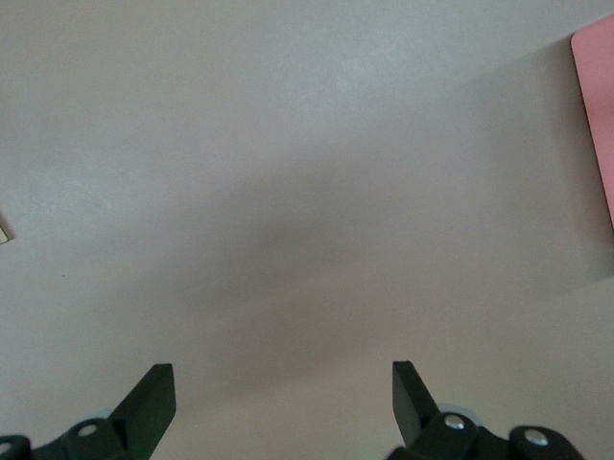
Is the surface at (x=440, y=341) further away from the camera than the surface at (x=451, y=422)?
Yes
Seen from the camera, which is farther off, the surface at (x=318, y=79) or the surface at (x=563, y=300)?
It's the surface at (x=563, y=300).
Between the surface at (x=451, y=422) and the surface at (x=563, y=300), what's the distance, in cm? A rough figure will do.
Roughly 55 cm.
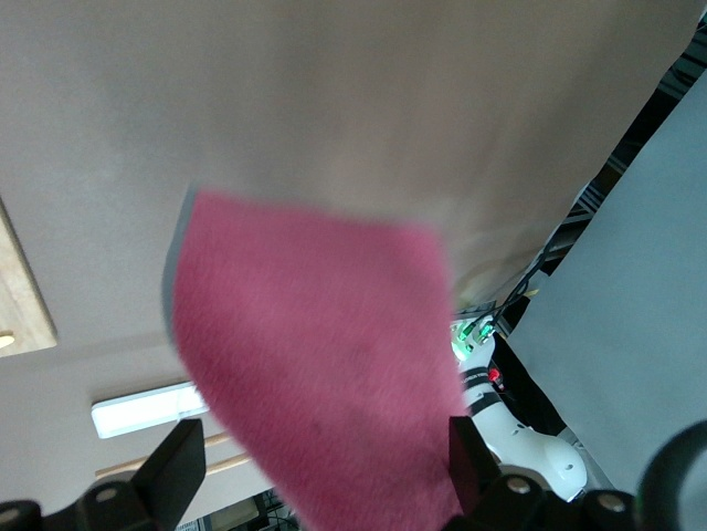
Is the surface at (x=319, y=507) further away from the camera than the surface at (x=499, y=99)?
No
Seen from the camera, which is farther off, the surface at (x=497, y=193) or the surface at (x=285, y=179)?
It's the surface at (x=497, y=193).
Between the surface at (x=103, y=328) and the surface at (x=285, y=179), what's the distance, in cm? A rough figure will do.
Roughly 30 cm.
